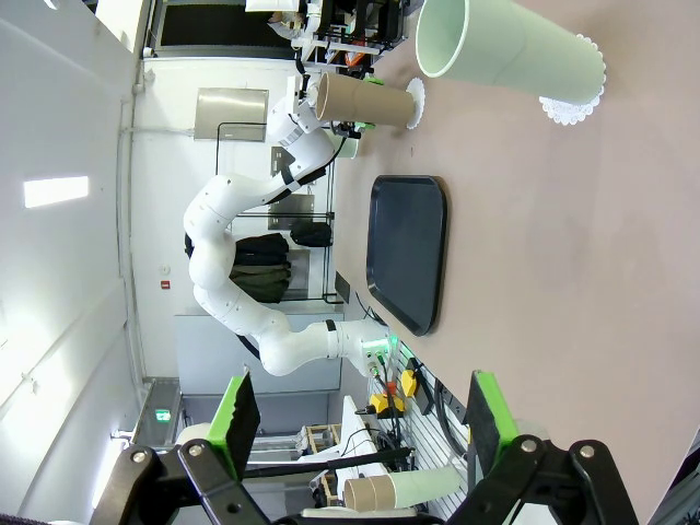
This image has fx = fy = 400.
Next: depth of the surface at column 308, row 276 minus depth of the surface at column 477, row 53. Report lengths in centimetres. A rough figure will do. Number only.

468

By what amount is the surface at column 165, row 236 deeper than the surface at column 464, row 268 in centimetres? A rough figure will do. Number only.

375

Work out which of the surface at column 654, row 349 and the surface at column 223, row 118 is closer to the camera.

surface at column 654, row 349

Measure how far the surface at column 654, row 349 and the surface at column 223, row 118 are from each other. Report lengths in centimetres. A rough figure will do. Number only.

464

